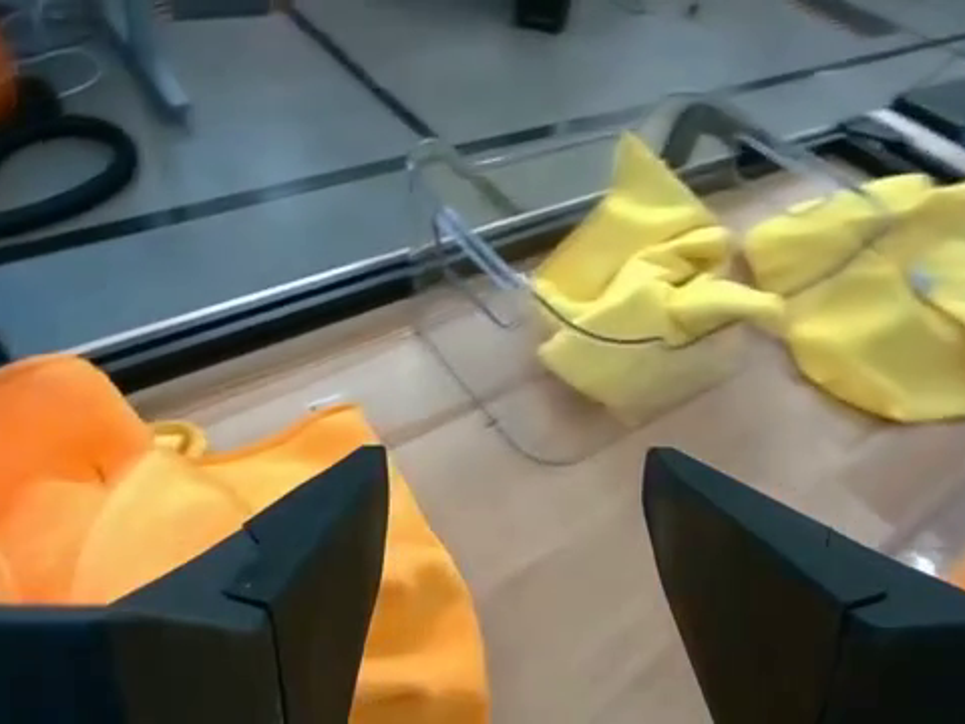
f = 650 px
fingertip aim correction toward the orange towel at 43,501 ... left: 17.4 cm, then down: 7.9 cm
the yellow towel at 628,282 L/R of the jaws ... right
sensor-to-orange towel at 43,501 distance ... 25.0 cm
